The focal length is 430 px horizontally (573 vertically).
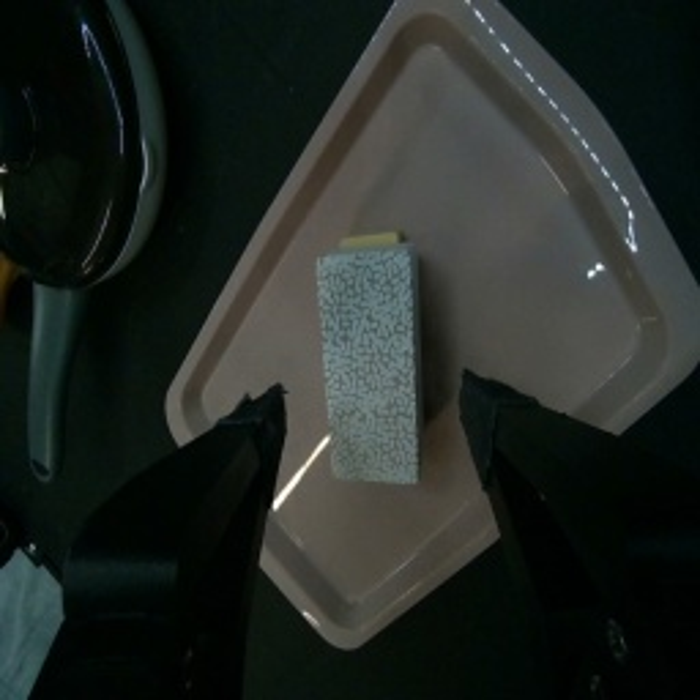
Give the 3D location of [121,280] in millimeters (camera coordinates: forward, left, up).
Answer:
(226, 122, 27)

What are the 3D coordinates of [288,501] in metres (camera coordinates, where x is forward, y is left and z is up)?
(0.220, 0.033, -0.059)

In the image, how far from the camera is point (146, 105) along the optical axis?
172 mm

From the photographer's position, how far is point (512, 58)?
5.80 inches

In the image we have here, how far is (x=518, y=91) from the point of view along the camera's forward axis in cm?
14.9

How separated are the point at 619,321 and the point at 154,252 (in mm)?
208

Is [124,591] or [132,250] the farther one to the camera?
[132,250]

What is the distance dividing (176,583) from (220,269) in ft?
0.50

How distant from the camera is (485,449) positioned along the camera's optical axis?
0.416 feet

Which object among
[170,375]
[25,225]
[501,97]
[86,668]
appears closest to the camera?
[86,668]

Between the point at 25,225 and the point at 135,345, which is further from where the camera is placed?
the point at 135,345

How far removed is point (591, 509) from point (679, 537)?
0.042 feet

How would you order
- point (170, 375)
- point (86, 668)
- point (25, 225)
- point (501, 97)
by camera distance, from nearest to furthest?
point (86, 668) < point (501, 97) < point (25, 225) < point (170, 375)

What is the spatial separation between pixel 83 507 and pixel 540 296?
11.20 inches

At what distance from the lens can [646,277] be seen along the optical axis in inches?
5.81

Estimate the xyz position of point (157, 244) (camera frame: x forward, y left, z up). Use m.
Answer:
(0.214, 0.098, 0.039)

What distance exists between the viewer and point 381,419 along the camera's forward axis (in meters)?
0.17

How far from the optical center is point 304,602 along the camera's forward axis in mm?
221

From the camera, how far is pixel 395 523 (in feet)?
0.67

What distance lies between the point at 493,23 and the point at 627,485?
0.12m

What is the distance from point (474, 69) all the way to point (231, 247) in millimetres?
119

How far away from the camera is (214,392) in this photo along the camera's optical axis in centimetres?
22.1

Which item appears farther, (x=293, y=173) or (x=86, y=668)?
(x=293, y=173)
